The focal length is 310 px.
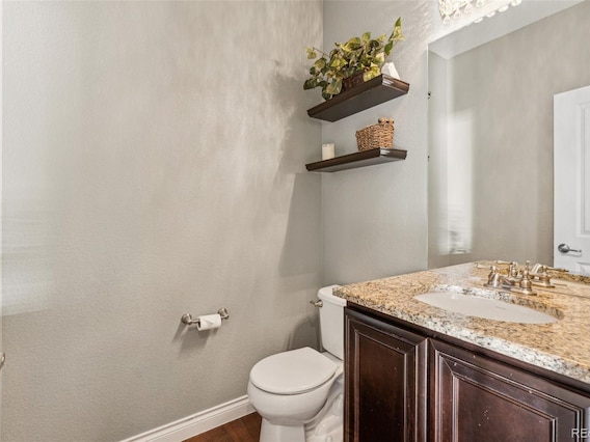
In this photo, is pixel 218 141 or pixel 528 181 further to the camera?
pixel 218 141

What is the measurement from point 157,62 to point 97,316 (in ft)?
4.16

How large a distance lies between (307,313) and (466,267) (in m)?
1.14

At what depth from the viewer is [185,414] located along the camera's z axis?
1.72 metres

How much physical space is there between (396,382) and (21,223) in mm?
1547

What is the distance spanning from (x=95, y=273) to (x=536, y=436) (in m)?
1.67

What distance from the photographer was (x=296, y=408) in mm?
1392

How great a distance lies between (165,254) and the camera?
1644 mm

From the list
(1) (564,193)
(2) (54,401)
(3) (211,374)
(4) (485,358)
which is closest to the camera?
(4) (485,358)

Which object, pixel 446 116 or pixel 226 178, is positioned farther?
pixel 226 178

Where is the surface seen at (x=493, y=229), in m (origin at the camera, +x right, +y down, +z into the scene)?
(0.80, 0.04, 1.24)

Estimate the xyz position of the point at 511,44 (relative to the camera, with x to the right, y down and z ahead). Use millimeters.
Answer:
(841, -687, 1191)

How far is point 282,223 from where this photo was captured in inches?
80.1

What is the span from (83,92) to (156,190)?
0.52 m

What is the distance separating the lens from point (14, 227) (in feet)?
4.32

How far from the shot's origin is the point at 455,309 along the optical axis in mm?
1084

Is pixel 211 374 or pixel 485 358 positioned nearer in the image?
pixel 485 358

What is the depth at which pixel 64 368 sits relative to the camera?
4.66 feet

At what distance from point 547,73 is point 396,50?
2.59 feet

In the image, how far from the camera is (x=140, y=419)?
1.60 metres

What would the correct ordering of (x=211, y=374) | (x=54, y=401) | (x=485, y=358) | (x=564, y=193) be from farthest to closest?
1. (x=211, y=374)
2. (x=54, y=401)
3. (x=564, y=193)
4. (x=485, y=358)

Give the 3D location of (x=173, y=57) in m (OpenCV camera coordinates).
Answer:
(-0.62, -0.85, 1.66)

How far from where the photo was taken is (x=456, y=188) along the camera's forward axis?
4.55 ft
